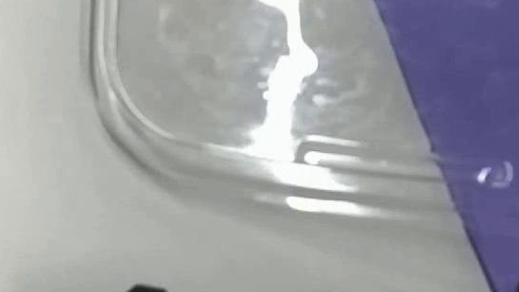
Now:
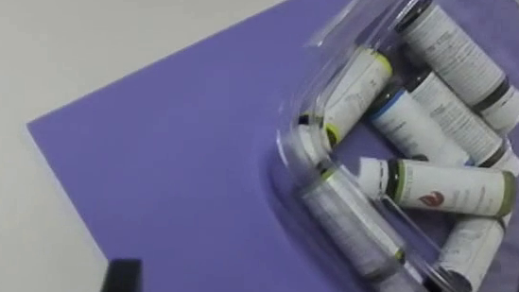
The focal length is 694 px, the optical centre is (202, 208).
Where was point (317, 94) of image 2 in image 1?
out of view
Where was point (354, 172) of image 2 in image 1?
out of view
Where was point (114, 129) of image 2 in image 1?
out of view
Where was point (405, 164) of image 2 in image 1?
out of view
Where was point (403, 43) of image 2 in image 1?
out of view
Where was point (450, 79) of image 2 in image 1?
out of view
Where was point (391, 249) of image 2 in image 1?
out of view
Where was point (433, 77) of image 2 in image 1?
out of view
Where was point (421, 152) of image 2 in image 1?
out of view
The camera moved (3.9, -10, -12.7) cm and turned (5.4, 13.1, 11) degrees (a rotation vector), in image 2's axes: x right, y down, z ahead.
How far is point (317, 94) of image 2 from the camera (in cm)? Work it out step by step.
Match in image 1: out of view, so can't triangulate
Estimated depth: about 36.3 cm
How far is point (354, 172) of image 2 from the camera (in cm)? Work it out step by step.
Match in image 1: out of view, so can't triangulate
Estimated depth: about 36.3 cm
